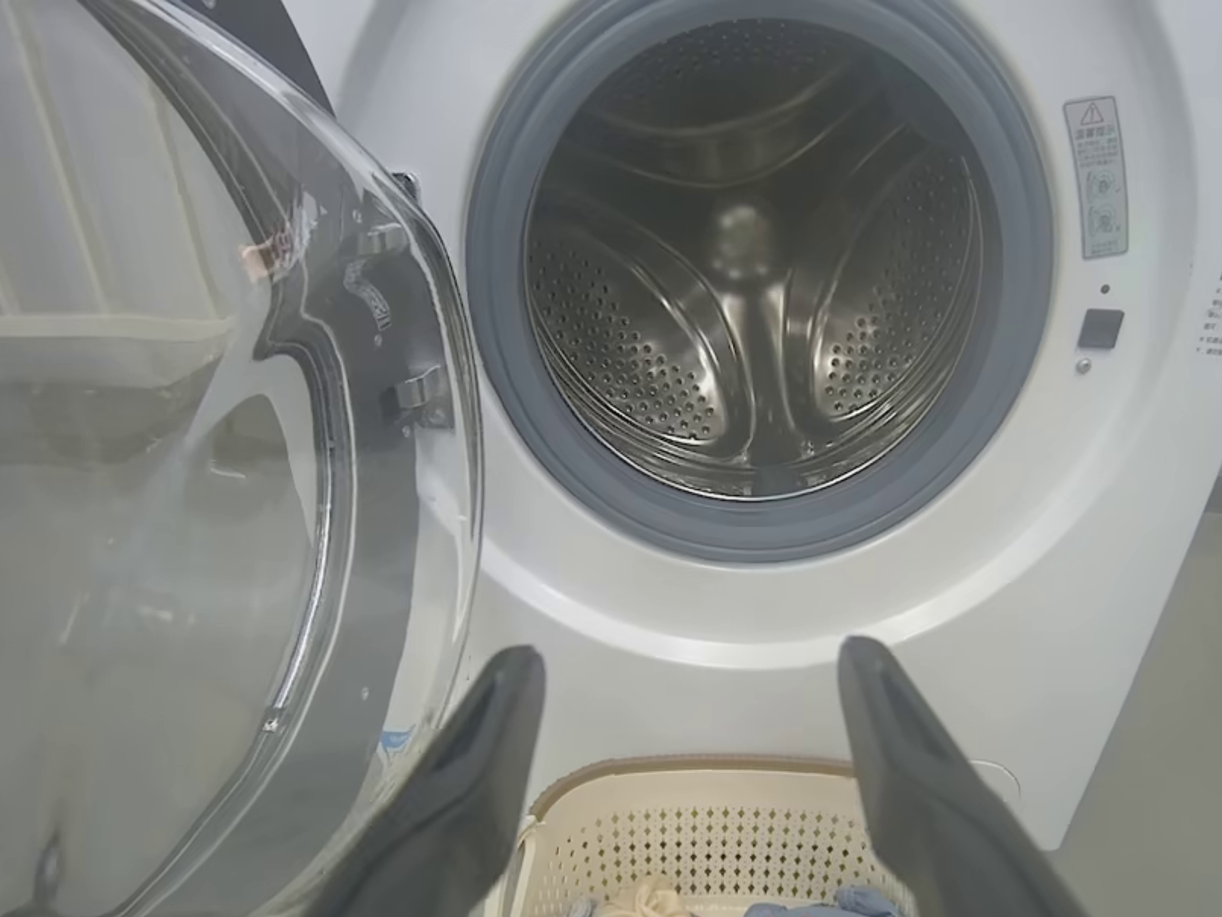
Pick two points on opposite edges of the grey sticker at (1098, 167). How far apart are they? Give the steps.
Physical size ≈ 8.1 cm
Opposite edges: (1089, 99), (1110, 256)
Size in the image = √((1110 − 1089)² + (256 − 99)²) = 158 px
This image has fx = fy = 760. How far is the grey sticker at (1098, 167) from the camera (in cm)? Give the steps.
Depth = focal length × physical size ÷ size in the image = 760 × 8.1 ÷ 158 = 39.0 cm
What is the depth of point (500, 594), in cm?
50.1
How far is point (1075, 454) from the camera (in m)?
0.467
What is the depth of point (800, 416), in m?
0.490
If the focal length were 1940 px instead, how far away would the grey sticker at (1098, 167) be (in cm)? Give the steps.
Depth = focal length × physical size ÷ size in the image = 1940 × 8.1 ÷ 158 = 99.5 cm
